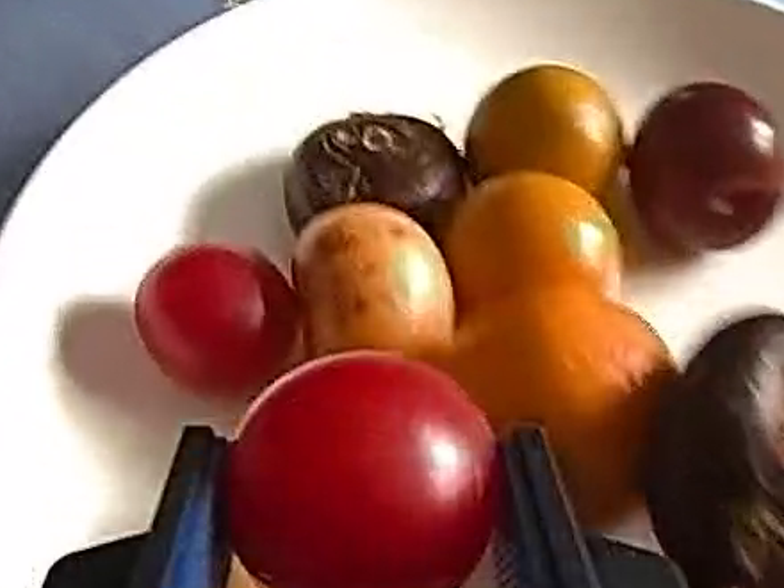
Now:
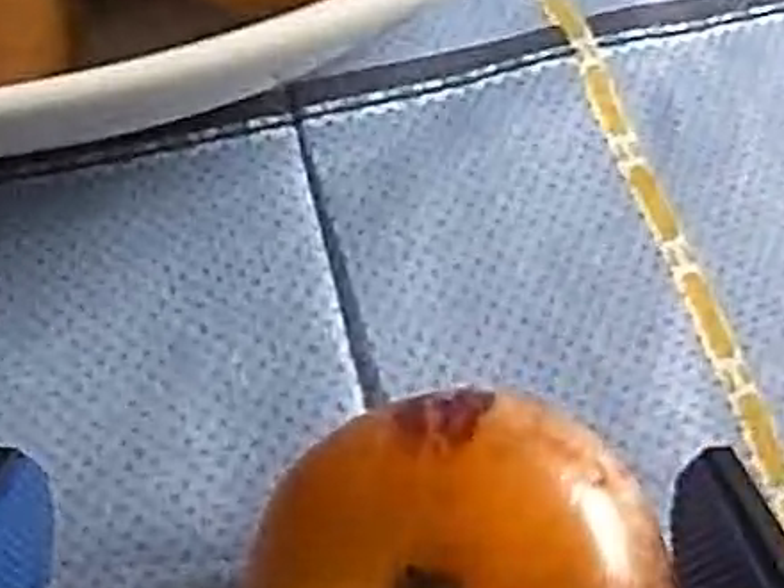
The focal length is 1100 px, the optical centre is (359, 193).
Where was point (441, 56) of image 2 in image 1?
out of view
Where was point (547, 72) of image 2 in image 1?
out of view
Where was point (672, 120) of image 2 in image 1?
out of view
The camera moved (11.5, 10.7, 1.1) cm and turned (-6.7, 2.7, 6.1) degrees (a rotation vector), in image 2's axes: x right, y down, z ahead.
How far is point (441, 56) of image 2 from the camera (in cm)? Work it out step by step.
In image 1: out of view, so can't triangulate
Depth ≈ 18.1 cm
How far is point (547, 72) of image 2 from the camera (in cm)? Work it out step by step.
In image 1: out of view, so can't triangulate
Depth ≈ 18.0 cm
